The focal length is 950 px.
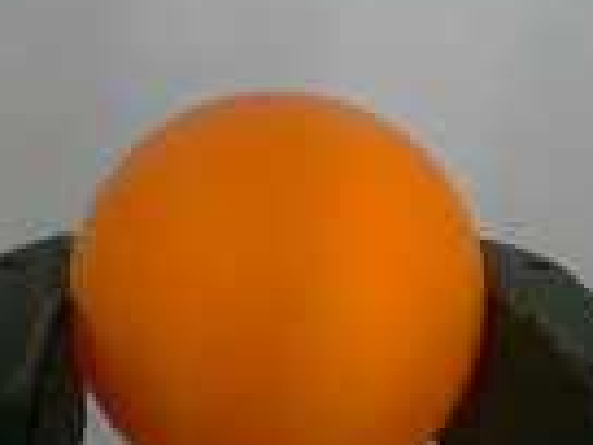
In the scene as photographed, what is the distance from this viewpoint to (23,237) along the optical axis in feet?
0.805

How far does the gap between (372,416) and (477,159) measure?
0.168m

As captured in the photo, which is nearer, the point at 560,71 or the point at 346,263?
the point at 346,263

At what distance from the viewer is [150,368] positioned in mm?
75

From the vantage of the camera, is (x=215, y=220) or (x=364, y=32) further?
(x=364, y=32)

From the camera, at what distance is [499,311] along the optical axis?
0.086 meters

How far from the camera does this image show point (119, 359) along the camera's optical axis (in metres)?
0.078

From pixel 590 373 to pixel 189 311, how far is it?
0.030 m

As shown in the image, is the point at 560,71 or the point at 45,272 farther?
the point at 560,71

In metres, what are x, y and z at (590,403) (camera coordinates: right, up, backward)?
(0.021, -0.013, -0.070)

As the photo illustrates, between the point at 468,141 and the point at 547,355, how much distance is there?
0.532 feet

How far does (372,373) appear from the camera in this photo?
7.3cm

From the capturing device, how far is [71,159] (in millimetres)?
245

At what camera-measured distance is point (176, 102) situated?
0.243 metres

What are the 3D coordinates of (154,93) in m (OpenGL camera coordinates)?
(-0.037, 0.033, -0.244)

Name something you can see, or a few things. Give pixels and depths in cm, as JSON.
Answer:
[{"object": "orange ball", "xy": [272, 298], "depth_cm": 7.2}]

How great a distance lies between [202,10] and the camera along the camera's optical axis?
244mm

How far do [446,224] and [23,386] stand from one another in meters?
0.038
